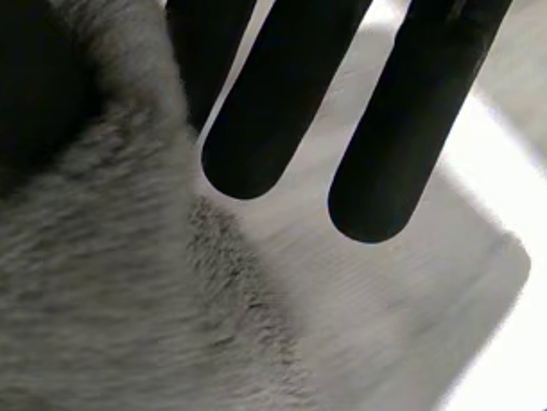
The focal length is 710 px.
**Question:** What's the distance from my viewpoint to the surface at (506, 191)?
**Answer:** Maybe 17.5 inches.

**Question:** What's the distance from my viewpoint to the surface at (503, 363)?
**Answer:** Maybe 11.3 inches.

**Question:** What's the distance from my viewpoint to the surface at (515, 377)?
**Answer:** Maybe 11.3 inches.

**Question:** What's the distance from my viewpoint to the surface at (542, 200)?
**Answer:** Maybe 19.3 inches.

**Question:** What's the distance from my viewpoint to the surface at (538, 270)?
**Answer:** Maybe 15.4 inches.

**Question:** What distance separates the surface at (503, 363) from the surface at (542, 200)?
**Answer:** Roughly 9.0 inches in a straight line.

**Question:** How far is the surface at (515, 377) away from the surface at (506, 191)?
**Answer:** Straight line: 7.1 inches.

